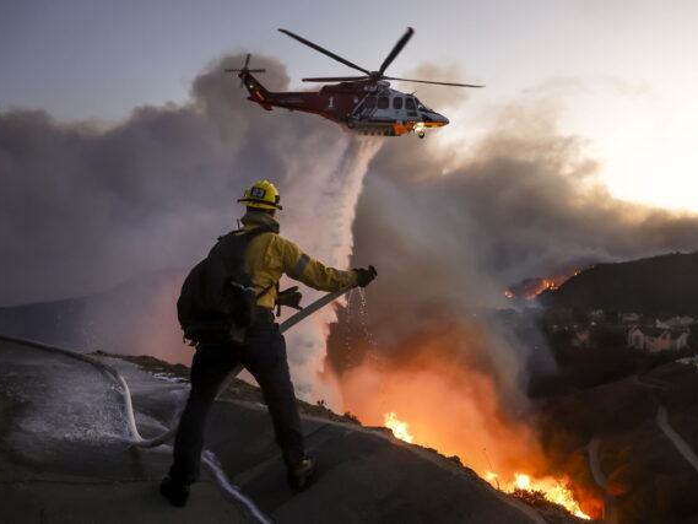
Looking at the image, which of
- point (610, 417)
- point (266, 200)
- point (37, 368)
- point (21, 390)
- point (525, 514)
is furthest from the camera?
point (610, 417)

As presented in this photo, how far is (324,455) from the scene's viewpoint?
4.51 meters

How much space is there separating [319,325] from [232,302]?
37781 millimetres

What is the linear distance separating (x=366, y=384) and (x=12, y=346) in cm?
6128

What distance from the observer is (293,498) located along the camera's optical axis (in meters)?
3.91

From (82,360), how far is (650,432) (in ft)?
136

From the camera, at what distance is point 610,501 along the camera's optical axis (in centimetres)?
3059

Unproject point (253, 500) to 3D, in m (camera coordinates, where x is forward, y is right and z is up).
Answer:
(4.08, -0.82, -2.03)

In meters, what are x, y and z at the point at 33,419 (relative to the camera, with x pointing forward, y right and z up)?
(5.36, -3.50, -1.74)

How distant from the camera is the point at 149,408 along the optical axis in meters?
6.90

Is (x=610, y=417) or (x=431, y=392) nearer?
(x=610, y=417)

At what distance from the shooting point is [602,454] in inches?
1471

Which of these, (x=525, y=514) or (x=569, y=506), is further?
(x=569, y=506)

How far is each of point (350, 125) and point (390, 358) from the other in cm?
5780

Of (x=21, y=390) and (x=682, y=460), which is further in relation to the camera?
(x=682, y=460)

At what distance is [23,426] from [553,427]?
5182 cm

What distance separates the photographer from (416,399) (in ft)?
208

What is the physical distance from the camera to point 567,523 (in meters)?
4.09

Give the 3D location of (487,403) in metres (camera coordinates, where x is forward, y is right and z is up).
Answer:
(63.28, 18.52, -18.84)

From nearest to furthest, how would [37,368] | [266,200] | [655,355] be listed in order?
[266,200] → [37,368] → [655,355]

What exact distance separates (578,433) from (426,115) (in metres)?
35.0

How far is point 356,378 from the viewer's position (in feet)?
225

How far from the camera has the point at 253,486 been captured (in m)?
4.32
